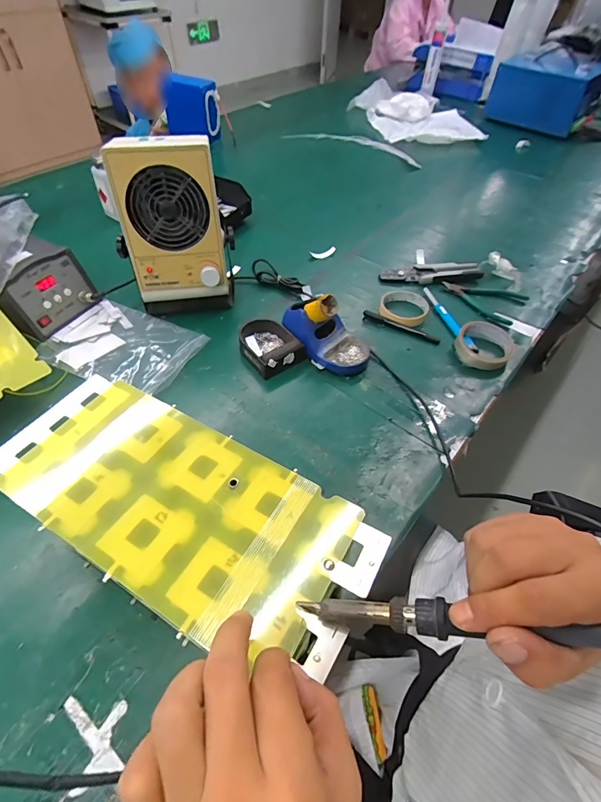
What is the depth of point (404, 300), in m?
0.699
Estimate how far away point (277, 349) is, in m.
0.607
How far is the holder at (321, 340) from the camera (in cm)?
61.1
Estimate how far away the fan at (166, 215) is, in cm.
61.8
